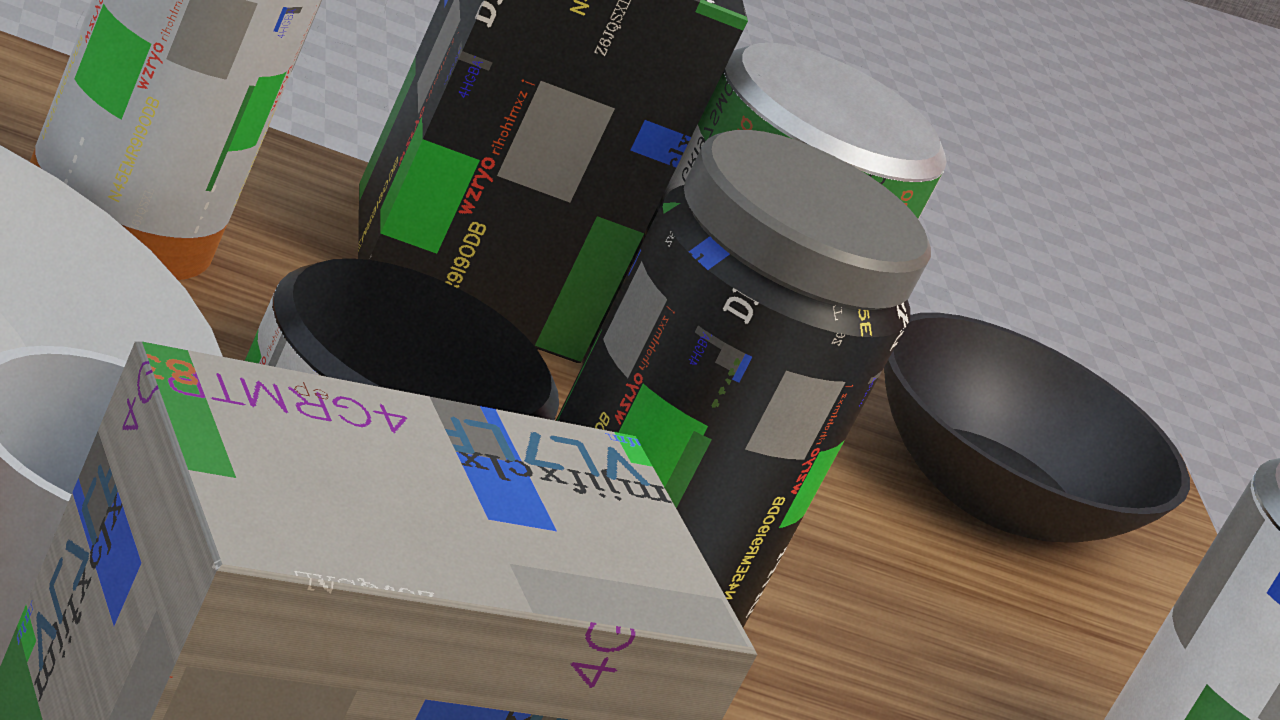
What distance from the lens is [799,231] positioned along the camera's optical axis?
0.78 metres

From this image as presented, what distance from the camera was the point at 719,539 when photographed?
817mm

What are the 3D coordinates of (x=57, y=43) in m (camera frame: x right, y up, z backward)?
(-0.470, 0.255, -2.518)

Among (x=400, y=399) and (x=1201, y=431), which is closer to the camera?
(x=400, y=399)

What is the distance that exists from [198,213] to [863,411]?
0.817 feet

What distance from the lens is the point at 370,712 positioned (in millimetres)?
505

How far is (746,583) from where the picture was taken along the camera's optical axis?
2.732 feet

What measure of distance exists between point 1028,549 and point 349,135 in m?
1.67

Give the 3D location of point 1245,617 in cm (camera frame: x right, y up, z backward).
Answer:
(15.9, -6.8, -82.1)

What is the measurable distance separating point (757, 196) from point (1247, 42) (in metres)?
3.36

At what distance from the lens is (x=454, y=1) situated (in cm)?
95.6

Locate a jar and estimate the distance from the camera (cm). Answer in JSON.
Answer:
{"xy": [752, 340], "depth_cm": 78.9}

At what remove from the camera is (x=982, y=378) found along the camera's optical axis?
1.05 meters

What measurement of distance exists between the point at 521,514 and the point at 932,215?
251.8cm

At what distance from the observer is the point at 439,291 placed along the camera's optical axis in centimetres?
88.9

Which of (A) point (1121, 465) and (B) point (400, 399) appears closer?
(B) point (400, 399)

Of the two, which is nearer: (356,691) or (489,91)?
(356,691)

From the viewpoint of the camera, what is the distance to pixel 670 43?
3.014ft
